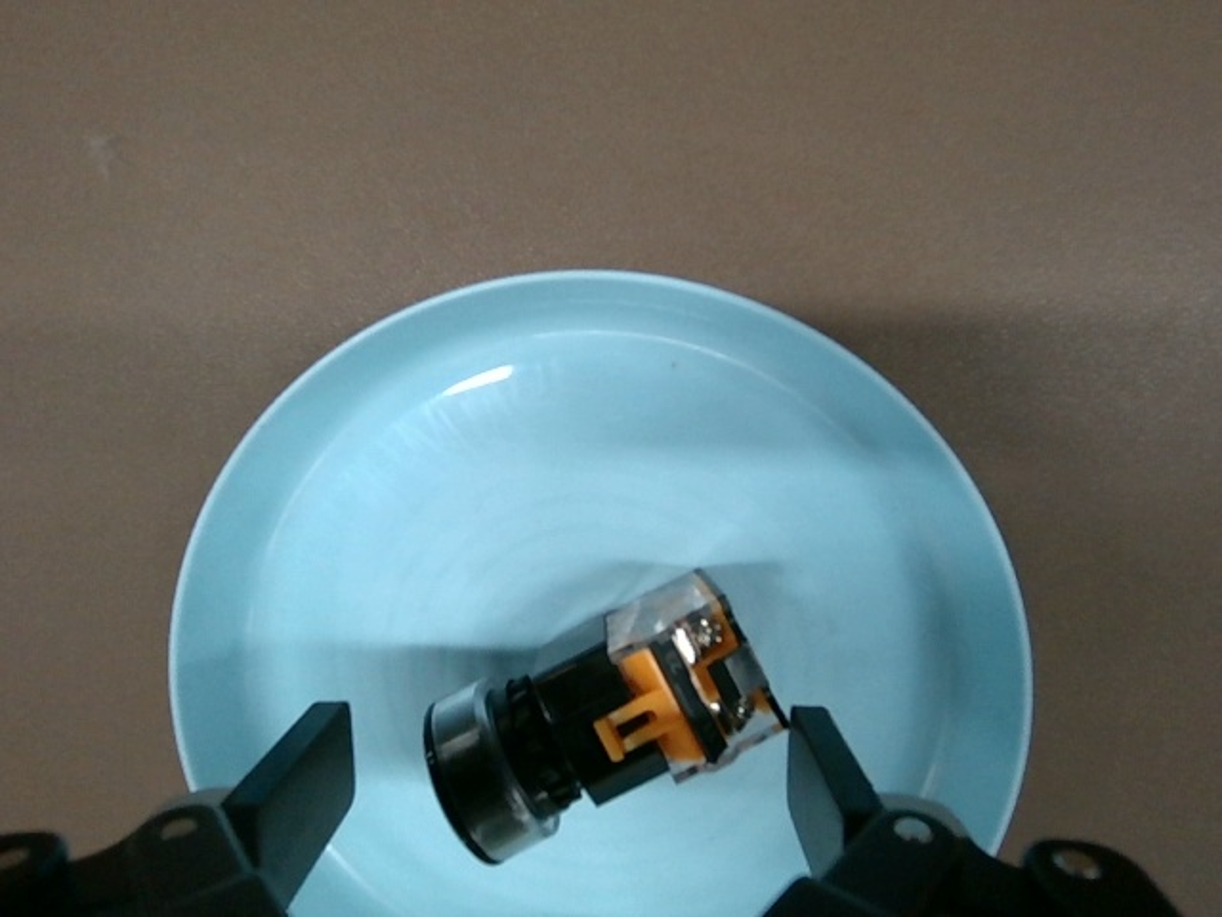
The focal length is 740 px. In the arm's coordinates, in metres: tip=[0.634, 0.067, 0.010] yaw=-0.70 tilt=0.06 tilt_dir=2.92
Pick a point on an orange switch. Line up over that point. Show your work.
Orange switch: pixel (606, 711)
Going straight down, the gripper lands at: (570, 746)
Gap right in the picture ≈ 0.009 m
Gap up in the picture ≈ 0.016 m
Picture right, in the arm's axes = (cos(yaw), sin(yaw)) = (cos(-0.70), sin(-0.70)) = (0.765, -0.644)
Picture up, in the arm's axes = (-sin(yaw), cos(yaw)) = (0.644, 0.765)
Move = gap right * picture right + gap up * picture up = 0.009 * (0.765, -0.644) + 0.016 * (0.644, 0.765) = (0.017, 0.006) m
Target = tip + move = (0.634, 0.067) + (0.017, 0.006) = (0.651, 0.073) m
Length of the move = sqrt(0.017^2 + 0.006^2) = 0.018 m
Lined up already (within 0.02 m)? 0.018 < 0.02, so yes
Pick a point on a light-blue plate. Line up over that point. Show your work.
Light-blue plate: pixel (382, 499)
Going straight down, the gripper lands at: (570, 746)
Gap right in the picture ≈ -0.042 m
Gap up in the picture ≈ 0.055 m
Picture right, in the arm's axes = (cos(yaw), sin(yaw)) = (cos(-0.70), sin(-0.70)) = (0.765, -0.644)
Picture up, in the arm's axes = (-sin(yaw), cos(yaw)) = (0.644, 0.765)
Move = gap right * picture right + gap up * picture up = -0.042 * (0.765, -0.644) + 0.055 * (0.644, 0.765) = (0.003, 0.069) m
Target = tip + move = (0.634, 0.067) + (0.003, 0.069) = (0.637, 0.136) m
Length of the move = sqrt(0.003^2 + 0.069^2) = 0.069 m
Lined up already (within 0.02 m)? 0.069 >= 0.02, so no
